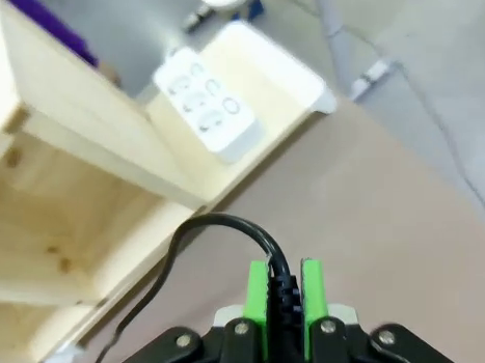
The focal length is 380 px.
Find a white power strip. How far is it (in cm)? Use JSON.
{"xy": [224, 122], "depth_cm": 43.9}
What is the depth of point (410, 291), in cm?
41.1
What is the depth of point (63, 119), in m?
0.237
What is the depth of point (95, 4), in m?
2.375
